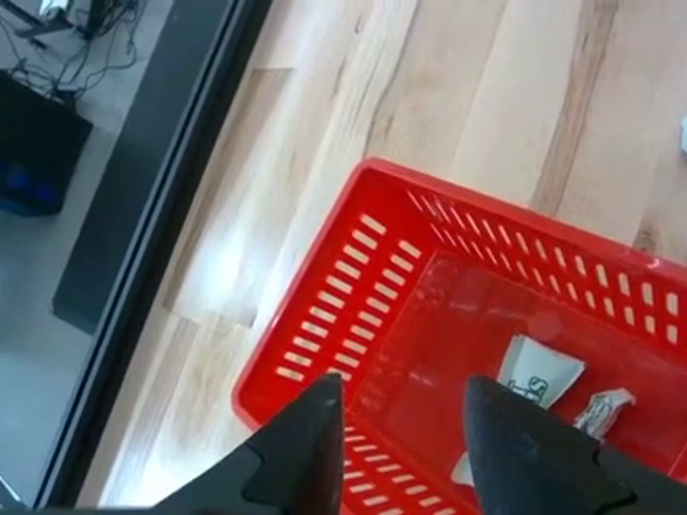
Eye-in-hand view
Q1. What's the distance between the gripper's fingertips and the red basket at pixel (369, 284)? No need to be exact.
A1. roughly 12 cm

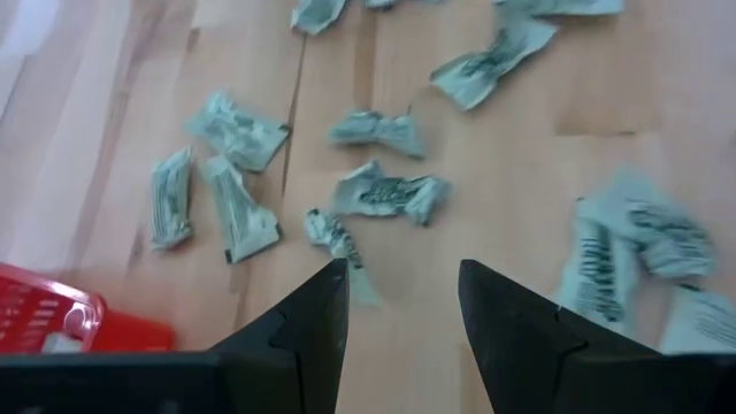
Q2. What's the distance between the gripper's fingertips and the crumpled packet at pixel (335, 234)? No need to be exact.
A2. roughly 7 cm

